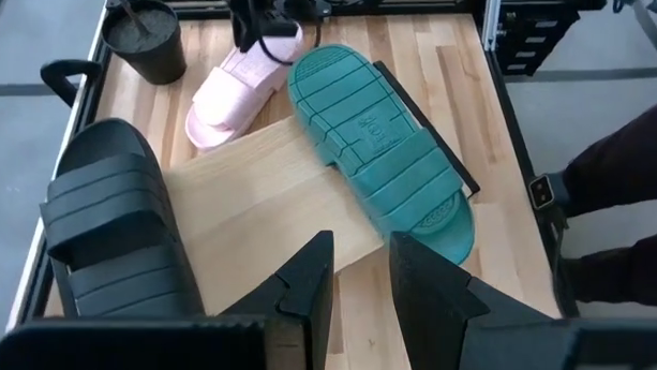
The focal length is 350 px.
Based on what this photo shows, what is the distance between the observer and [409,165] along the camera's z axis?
34.4 cm

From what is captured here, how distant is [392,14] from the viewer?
0.723m

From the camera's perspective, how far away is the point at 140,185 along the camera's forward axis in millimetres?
311

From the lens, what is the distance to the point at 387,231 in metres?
0.350

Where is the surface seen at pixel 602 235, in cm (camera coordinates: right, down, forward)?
(113.0, 20.8, 138.7)

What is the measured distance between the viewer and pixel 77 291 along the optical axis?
0.298 m

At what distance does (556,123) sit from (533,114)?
0.118 m

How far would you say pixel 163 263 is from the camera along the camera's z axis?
312 mm

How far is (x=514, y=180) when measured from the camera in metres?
0.571

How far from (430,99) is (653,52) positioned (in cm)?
209.4

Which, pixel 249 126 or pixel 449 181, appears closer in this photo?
pixel 449 181

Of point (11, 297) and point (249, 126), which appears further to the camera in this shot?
point (11, 297)

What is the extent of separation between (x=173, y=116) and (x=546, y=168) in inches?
61.85

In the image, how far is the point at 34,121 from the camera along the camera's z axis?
164.8 cm

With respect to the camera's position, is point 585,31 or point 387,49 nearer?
point 387,49

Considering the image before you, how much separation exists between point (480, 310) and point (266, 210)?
0.345 metres

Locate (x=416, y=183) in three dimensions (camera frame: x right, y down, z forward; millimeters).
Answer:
(87, -1, 341)

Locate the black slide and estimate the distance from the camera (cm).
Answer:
(114,234), 30.3 cm
